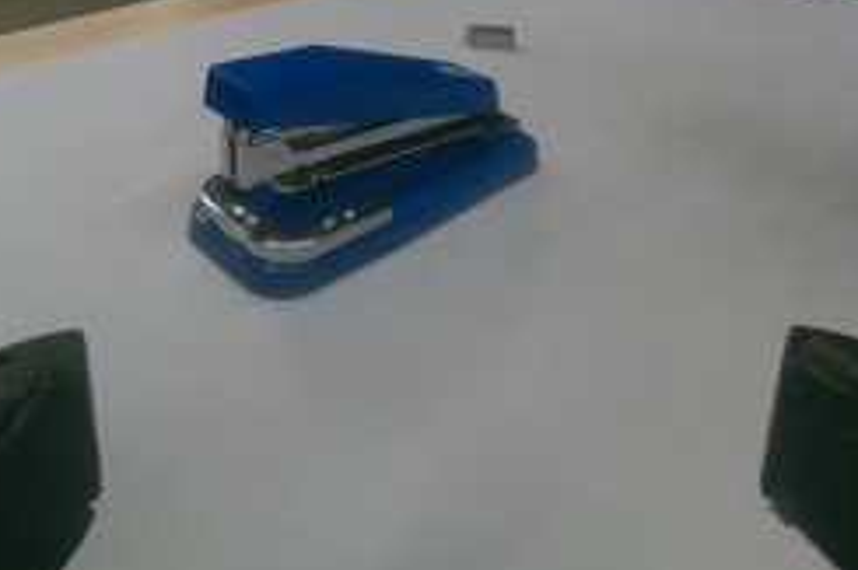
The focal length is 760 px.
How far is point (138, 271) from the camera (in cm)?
24.0
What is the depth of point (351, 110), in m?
0.23
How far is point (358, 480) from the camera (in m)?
0.18
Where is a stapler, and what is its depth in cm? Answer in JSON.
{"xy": [372, 145], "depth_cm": 25.4}
